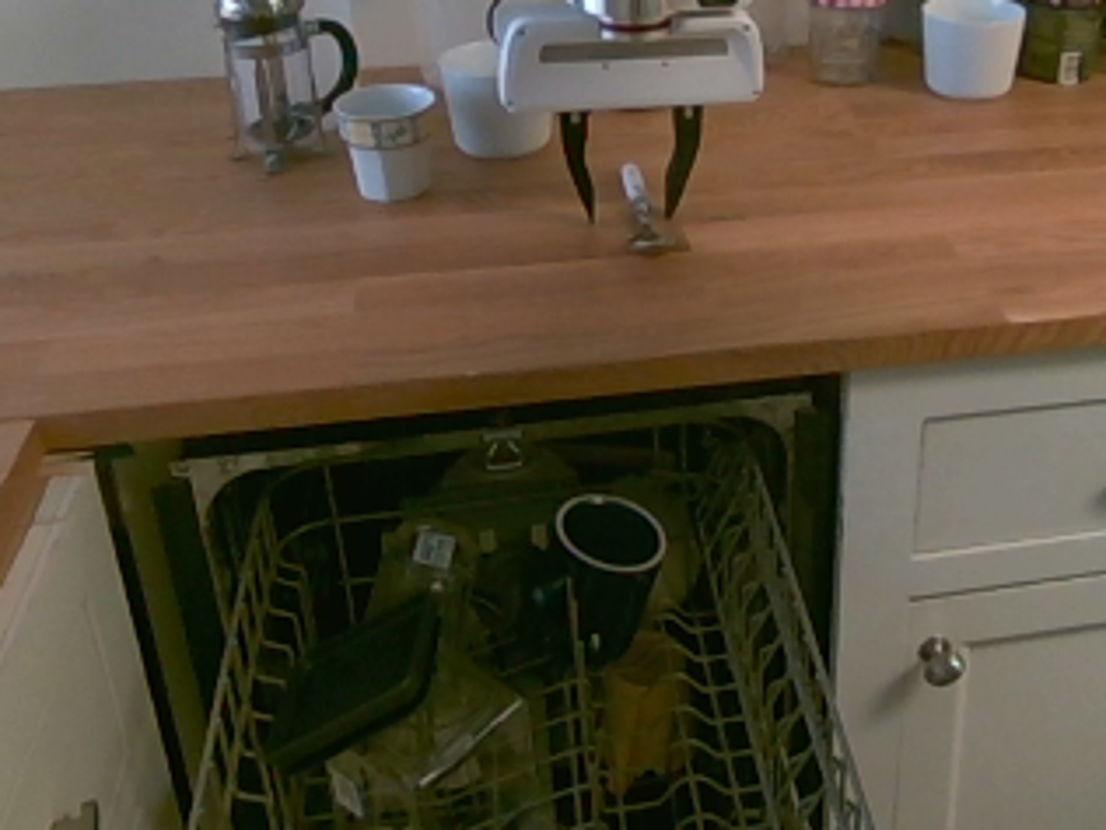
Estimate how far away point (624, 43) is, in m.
1.041
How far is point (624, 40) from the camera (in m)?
1.040
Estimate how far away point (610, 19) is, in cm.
100.6
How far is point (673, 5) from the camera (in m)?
1.010
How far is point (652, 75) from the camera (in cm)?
105.3
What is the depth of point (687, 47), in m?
1.051
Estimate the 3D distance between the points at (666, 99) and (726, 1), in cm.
9.1
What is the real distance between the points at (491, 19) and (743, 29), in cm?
18.5
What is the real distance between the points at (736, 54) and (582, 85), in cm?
11.8
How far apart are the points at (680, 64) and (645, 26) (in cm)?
4.6
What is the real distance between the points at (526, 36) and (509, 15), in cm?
2.2
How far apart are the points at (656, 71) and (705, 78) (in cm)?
3.8
